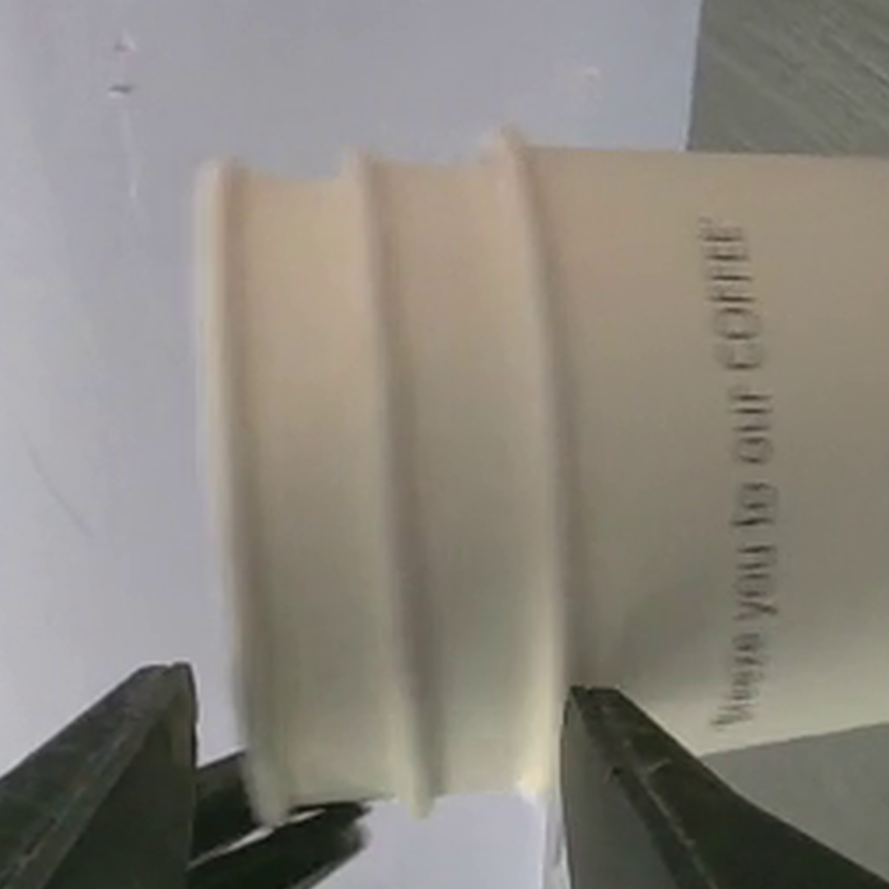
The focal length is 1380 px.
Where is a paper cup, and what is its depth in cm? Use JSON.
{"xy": [771, 446], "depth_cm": 14.4}
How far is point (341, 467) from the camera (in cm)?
13.8
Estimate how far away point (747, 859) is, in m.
0.090
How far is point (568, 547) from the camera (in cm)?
14.2
